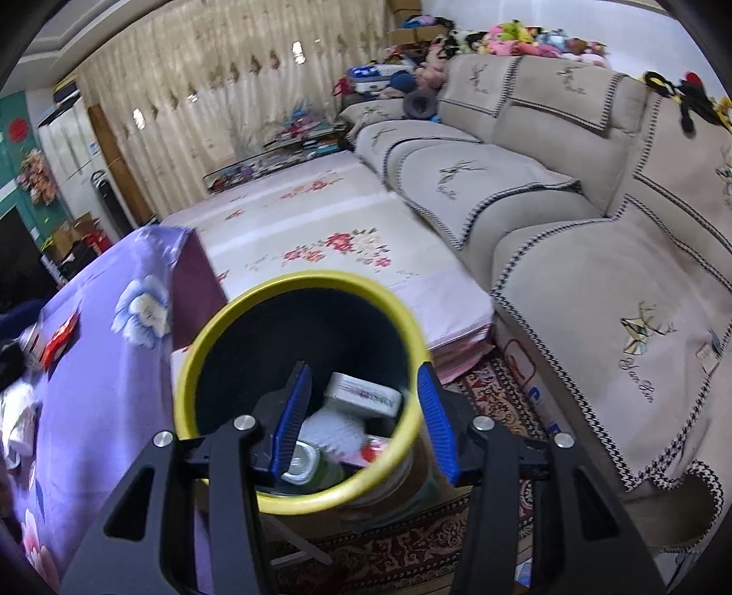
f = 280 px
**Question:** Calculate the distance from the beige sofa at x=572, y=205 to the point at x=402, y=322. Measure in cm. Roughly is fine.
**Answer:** 88

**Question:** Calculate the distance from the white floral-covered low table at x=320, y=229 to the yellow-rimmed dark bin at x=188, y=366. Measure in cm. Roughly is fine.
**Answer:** 113

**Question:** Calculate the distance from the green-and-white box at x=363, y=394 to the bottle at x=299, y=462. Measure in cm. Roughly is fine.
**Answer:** 10

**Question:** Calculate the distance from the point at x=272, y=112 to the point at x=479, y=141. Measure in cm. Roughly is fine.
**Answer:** 197

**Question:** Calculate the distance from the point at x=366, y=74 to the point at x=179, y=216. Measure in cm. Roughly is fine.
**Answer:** 195

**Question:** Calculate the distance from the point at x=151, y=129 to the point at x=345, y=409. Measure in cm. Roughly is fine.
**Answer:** 299

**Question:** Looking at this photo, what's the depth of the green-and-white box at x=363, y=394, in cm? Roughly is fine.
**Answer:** 31

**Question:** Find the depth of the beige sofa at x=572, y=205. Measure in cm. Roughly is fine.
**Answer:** 71

